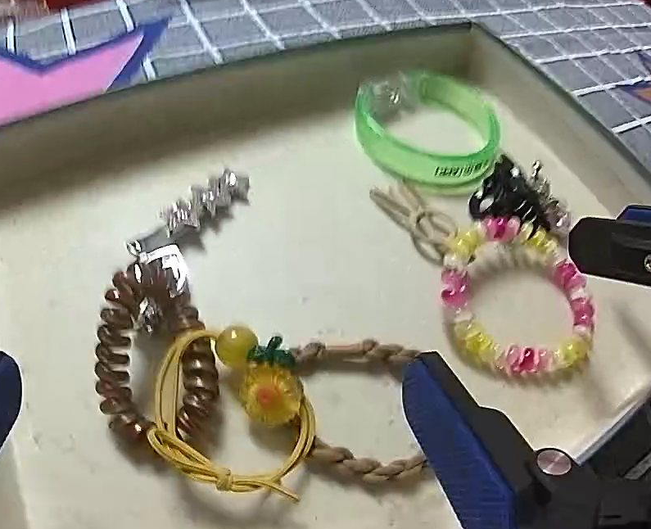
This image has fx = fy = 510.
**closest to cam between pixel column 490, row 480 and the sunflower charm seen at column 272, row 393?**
Looks like pixel column 490, row 480.

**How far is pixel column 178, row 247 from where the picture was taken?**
Roughly 0.189 m from the viewpoint.

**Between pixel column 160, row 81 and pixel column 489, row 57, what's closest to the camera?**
It's pixel column 160, row 81.

